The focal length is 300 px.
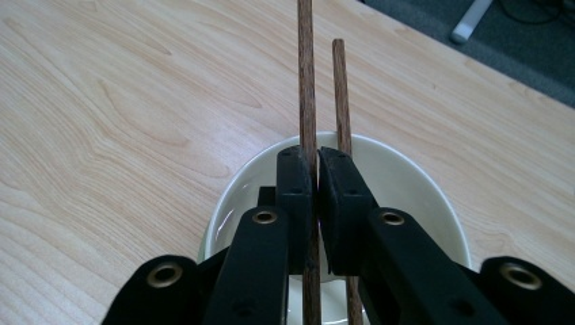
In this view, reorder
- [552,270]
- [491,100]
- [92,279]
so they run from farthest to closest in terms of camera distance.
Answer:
[491,100], [552,270], [92,279]

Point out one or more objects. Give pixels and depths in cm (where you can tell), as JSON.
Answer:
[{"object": "cream bowl", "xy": [414, 197], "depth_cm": 15.8}, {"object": "brown chopstick", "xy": [305, 81]}]

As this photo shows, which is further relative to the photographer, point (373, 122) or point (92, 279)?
point (373, 122)

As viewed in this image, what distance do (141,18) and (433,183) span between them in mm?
290

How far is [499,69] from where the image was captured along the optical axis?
4.008 ft

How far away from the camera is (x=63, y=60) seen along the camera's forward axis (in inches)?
9.82

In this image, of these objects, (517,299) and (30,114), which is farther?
(30,114)

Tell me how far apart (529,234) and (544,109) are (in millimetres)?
132

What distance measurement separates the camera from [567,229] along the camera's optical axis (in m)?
0.221

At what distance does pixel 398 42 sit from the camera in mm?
293

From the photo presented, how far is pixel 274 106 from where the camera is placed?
247mm

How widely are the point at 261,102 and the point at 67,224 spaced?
0.163m

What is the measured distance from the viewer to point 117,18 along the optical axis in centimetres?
27.5

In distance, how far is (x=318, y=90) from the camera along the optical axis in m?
0.258

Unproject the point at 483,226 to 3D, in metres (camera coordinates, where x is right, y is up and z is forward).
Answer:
(0.146, -0.047, 0.216)

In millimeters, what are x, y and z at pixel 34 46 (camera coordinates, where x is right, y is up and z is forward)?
(-218, 101, 253)

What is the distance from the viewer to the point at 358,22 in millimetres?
301

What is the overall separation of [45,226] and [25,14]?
0.210 meters
